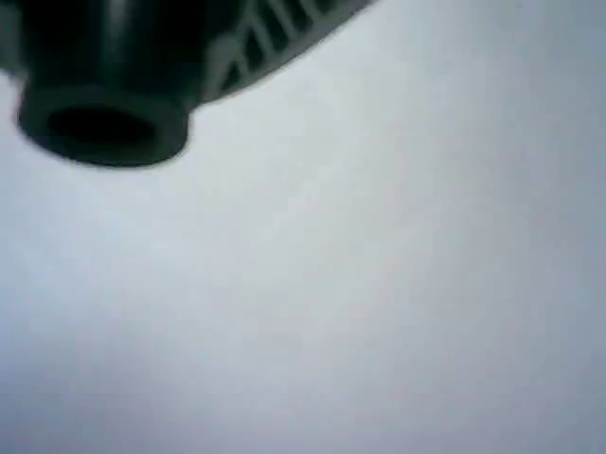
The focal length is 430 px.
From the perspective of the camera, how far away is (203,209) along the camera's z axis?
19.2 cm

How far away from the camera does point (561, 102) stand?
0.558 ft

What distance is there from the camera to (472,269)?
0.201m

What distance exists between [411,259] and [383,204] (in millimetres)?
31

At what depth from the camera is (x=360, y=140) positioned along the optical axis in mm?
178

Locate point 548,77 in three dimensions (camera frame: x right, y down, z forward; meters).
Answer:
(0.097, -0.055, 0.166)

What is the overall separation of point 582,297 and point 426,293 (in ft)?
0.244

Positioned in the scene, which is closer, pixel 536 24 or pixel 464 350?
pixel 536 24

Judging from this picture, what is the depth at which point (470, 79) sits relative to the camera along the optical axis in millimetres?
167

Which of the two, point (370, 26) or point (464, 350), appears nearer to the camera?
point (370, 26)

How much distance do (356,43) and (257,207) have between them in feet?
0.257

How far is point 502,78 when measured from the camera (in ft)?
0.547

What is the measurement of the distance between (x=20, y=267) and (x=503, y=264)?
0.228 m

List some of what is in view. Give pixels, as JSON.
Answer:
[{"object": "black sleeve", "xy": [99, 127]}]

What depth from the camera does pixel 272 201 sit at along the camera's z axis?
189mm

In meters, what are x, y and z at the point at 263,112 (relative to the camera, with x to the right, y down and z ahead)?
(-0.014, -0.044, 0.174)

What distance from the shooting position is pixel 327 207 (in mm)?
190
